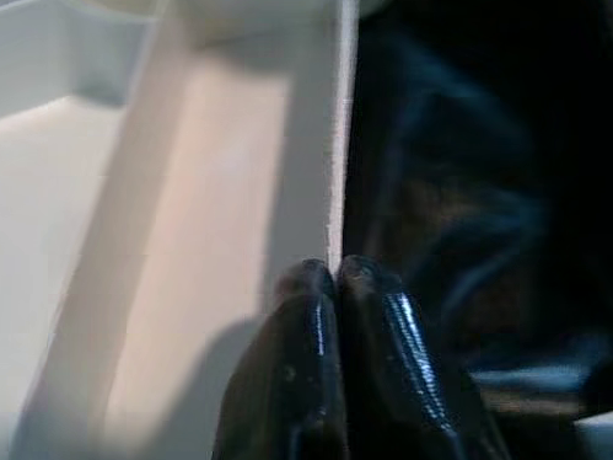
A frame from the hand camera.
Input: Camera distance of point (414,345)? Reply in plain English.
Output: Point (414,345) sits 6.7 cm from the camera.
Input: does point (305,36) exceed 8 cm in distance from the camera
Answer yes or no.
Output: yes
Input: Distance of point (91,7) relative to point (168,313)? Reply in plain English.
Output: Measured point to point, point (168,313) and point (91,7) are 10.3 cm apart.
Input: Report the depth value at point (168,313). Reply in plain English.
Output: The image puts point (168,313) at a depth of 12.9 cm.
